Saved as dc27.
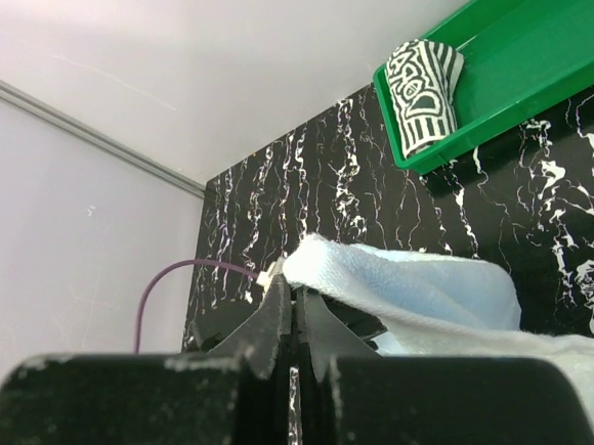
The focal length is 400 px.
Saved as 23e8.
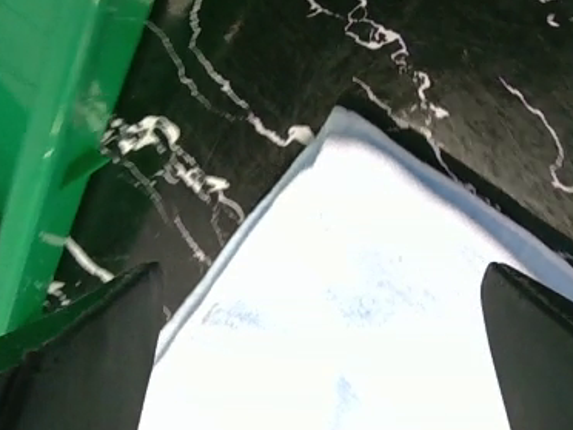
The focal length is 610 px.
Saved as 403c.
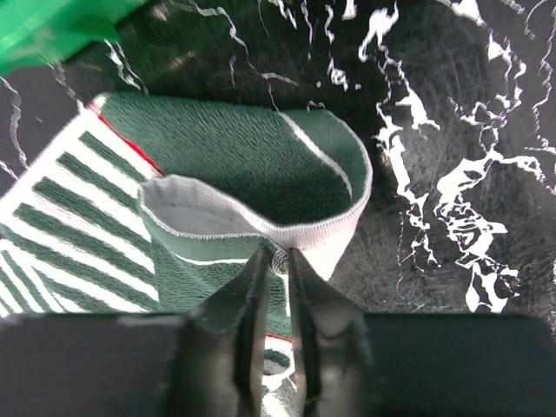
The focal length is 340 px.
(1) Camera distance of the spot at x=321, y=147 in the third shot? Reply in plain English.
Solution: The spot at x=321, y=147 in the third shot sits about 15.3 centimeters away.
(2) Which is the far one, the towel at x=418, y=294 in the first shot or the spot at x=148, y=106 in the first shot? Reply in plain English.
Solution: My answer is the spot at x=148, y=106 in the first shot.
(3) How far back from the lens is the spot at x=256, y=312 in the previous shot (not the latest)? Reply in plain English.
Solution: Its depth is about 28.4 centimeters.
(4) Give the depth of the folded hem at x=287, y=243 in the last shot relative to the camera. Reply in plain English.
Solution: Somewhere near 14.7 centimeters.
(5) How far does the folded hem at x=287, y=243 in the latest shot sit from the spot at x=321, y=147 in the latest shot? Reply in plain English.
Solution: Looks like 4.6 centimeters.
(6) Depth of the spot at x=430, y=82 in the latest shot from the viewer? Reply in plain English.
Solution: Approximately 14.6 centimeters.
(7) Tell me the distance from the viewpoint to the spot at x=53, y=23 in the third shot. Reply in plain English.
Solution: Roughly 11.1 centimeters.
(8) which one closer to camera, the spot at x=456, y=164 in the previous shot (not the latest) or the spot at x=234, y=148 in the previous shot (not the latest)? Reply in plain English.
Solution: The spot at x=456, y=164 in the previous shot (not the latest), it seems.
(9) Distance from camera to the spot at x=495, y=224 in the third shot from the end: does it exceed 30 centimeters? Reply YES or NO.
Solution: YES
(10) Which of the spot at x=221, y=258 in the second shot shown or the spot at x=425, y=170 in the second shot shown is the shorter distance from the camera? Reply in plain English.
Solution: Closer: the spot at x=425, y=170 in the second shot shown
